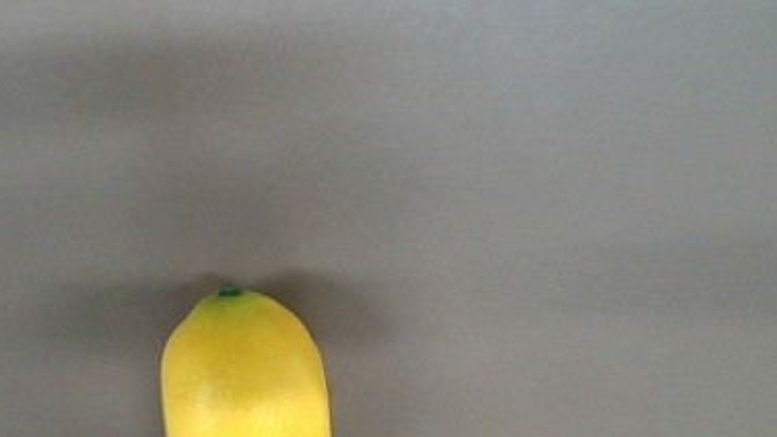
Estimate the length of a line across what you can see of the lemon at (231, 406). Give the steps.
Actual size ≈ 5.5 cm
Endpoints: (163, 412), (328, 399)
Size in pixels = √((328 - 163)² + (412 - 399)²) = 166 px
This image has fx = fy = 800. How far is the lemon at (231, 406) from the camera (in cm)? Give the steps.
Depth = focal length · actual size / size in pixels = 800 · 5.5 / 166 = 26.5 cm
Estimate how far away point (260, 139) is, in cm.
29.2
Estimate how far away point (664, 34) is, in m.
0.28
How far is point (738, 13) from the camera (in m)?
0.27
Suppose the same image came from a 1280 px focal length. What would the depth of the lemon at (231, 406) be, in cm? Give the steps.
Depth = focal length · actual size / size in pixels = 1280 · 5.5 / 166 = 42.4 cm
